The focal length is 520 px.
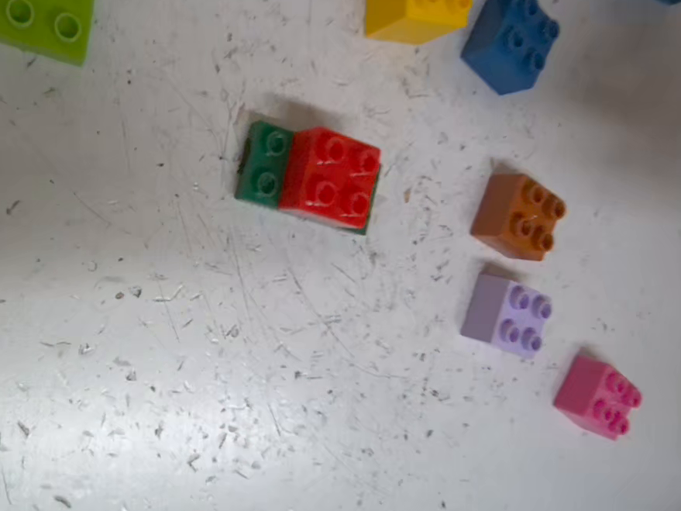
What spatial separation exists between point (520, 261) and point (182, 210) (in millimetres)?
192

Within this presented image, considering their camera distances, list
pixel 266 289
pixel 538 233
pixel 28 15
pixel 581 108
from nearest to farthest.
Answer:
pixel 28 15
pixel 266 289
pixel 538 233
pixel 581 108

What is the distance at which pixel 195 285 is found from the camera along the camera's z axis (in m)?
0.211

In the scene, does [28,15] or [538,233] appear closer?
[28,15]

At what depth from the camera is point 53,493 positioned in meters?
0.183

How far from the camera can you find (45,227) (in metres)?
0.175

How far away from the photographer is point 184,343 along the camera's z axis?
0.689 feet

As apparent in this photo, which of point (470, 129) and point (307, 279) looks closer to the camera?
point (307, 279)

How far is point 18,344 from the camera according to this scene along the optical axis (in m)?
0.172

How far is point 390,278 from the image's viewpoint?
0.268m

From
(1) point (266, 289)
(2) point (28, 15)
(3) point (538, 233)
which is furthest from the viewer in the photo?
(3) point (538, 233)

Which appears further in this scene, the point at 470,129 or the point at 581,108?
the point at 581,108

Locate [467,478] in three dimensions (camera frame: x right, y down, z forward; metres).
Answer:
(0.064, 0.114, 0.308)

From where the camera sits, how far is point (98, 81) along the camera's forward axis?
0.183m

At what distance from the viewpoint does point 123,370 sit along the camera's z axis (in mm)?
196

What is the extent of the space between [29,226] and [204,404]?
10.2 cm

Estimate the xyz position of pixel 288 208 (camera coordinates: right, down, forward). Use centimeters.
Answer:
(-2.2, -1.7, 21.2)

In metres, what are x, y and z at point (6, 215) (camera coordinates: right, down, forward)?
(-0.122, -0.014, 0.167)

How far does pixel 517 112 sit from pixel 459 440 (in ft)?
0.539

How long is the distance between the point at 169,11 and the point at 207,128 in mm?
45

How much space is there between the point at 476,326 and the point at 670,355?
0.566ft

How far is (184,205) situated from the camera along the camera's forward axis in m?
0.206

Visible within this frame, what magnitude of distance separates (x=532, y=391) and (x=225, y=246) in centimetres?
20.3
